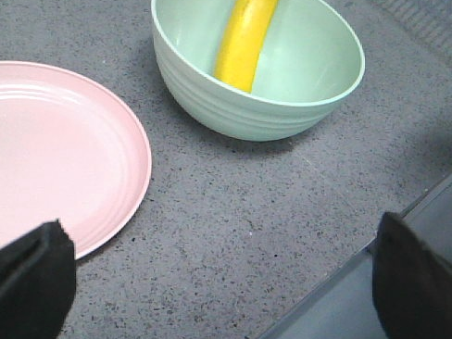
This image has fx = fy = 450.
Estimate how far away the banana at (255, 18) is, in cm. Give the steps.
Physical size ~ 3.8 cm
Edges: (232, 11), (269, 23)
Apparent size = sqrt((269 - 232)**2 + (23 - 11)**2) = 39 px
Distance = focal length * physical size / apparent size = 450 * 3.8 / 39 = 43.8 cm
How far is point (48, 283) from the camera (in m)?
0.088
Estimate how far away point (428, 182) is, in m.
0.479
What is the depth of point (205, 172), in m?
0.406
